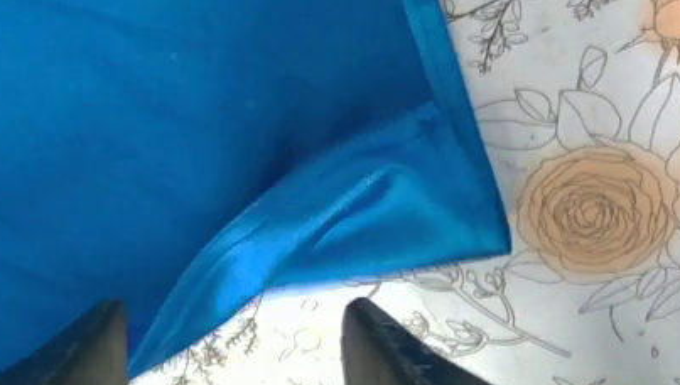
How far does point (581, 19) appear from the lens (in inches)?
7.34

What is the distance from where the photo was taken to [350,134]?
208 millimetres

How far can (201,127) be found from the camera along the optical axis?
217 millimetres

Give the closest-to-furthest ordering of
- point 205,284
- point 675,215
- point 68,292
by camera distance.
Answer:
1. point 675,215
2. point 205,284
3. point 68,292

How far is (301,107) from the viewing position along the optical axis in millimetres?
208

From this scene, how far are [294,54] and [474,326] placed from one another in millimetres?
98

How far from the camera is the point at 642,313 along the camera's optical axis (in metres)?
0.21

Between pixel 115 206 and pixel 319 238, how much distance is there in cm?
7.1

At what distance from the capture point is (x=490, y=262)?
218 millimetres

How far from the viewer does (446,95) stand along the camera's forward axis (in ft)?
0.65

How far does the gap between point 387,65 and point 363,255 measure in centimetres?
5.8

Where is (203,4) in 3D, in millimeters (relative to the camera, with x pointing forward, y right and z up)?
(202, -38, 52)

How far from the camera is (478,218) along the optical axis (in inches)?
8.32

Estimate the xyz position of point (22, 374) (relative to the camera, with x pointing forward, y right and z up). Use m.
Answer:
(0.095, -0.044, -0.025)

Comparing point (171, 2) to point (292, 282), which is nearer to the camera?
point (171, 2)

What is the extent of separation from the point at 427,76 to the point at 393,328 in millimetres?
92

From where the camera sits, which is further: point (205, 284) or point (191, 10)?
point (205, 284)

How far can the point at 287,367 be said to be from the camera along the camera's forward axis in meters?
0.25

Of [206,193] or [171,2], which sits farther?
[206,193]

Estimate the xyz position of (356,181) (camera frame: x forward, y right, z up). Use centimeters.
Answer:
(20.6, 0.4, 0.3)

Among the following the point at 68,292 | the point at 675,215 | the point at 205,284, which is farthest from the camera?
the point at 68,292

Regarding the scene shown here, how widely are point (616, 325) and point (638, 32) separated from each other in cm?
8.2

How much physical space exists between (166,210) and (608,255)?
5.15 inches
